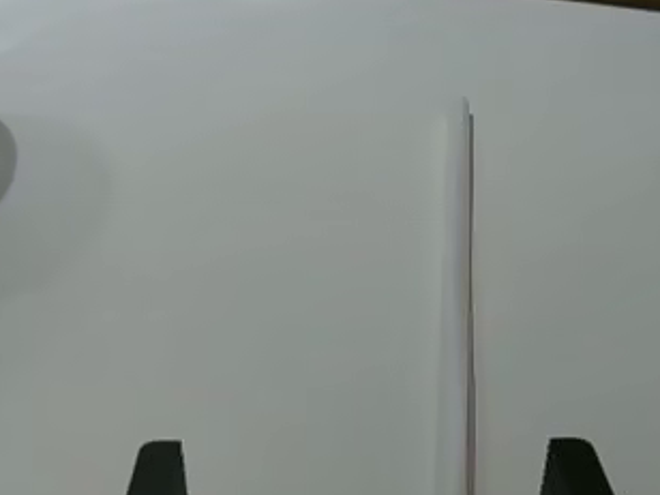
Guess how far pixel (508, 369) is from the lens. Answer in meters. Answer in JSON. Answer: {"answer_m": 0.223}
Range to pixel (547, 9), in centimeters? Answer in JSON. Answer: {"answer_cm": 33.9}
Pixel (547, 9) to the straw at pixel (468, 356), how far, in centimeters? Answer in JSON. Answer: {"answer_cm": 17.2}
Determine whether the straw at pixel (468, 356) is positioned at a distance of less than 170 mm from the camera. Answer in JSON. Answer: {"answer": false}
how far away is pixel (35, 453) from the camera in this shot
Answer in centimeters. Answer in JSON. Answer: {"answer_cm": 20.6}
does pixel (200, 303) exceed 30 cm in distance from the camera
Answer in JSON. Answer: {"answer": false}
